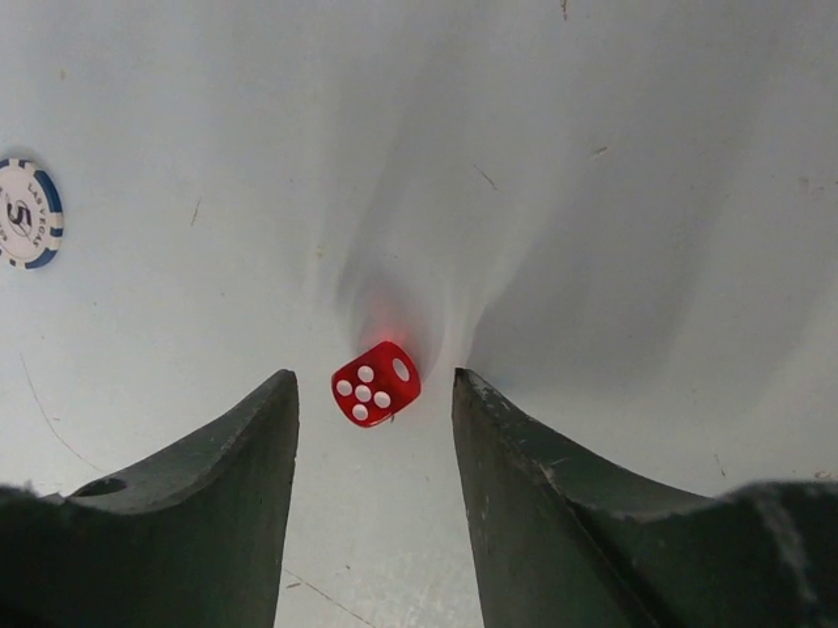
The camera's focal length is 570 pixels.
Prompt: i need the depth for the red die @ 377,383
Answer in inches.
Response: ~6.1in

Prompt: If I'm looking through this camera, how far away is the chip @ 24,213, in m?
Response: ~0.202m

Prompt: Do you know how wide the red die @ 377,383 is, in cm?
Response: ~2.5cm

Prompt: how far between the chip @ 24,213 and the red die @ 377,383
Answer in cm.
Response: ~14.7cm

